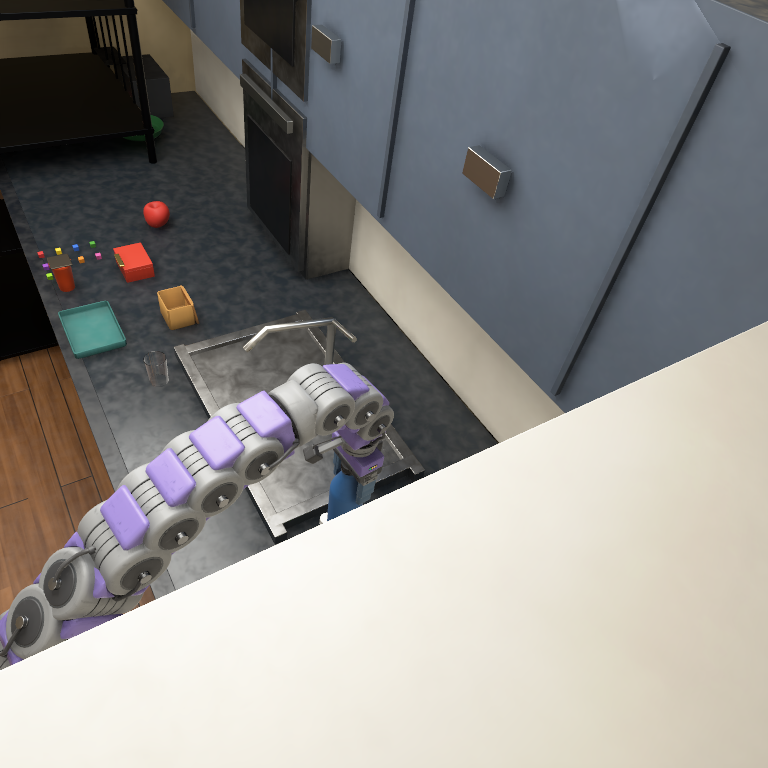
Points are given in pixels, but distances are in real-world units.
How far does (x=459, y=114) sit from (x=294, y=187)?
0.94m

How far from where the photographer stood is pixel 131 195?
262.8 cm

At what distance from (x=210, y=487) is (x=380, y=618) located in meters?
0.45

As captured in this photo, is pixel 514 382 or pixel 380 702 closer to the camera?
pixel 380 702

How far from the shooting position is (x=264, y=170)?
2.30m

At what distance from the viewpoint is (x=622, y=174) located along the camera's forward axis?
1042 millimetres

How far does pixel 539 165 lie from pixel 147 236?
1765mm

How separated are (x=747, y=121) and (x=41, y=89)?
9.878ft

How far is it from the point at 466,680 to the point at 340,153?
169.2 cm

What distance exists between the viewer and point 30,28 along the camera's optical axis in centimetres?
307.0

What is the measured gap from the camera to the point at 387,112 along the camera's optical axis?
1564mm

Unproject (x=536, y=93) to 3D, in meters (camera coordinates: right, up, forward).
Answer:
(0.280, 0.534, 1.144)

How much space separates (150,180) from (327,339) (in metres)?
1.48

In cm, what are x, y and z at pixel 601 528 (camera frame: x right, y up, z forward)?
(16.6, -11.0, 47.5)

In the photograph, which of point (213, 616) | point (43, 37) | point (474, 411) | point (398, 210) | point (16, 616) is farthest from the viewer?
point (43, 37)

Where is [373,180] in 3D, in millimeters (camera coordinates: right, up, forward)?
(-29, 562, 1721)

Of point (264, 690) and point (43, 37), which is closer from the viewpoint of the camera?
point (264, 690)

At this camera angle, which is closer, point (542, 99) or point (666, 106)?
point (666, 106)

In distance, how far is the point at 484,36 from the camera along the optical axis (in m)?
1.21

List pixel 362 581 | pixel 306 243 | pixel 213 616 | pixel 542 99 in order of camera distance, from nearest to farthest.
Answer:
1. pixel 213 616
2. pixel 362 581
3. pixel 542 99
4. pixel 306 243

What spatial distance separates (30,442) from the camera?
9.241ft

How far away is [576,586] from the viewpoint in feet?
1.44

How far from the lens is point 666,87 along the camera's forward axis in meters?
0.93
